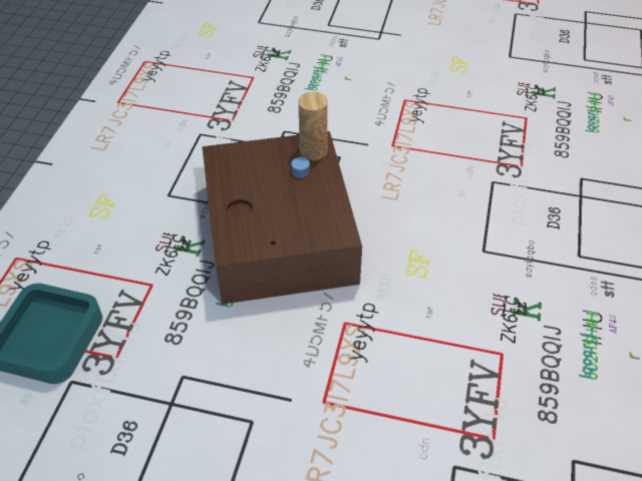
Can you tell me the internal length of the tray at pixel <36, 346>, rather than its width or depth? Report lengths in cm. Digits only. 7
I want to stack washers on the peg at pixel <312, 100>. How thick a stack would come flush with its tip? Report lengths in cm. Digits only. 6
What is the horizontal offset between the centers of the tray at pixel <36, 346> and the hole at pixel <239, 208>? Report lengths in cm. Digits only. 20
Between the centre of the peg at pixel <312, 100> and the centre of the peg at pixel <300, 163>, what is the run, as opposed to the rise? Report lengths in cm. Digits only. 3
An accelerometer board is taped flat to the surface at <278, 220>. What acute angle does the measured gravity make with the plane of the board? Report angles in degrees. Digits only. 90
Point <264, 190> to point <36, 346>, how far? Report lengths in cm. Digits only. 25
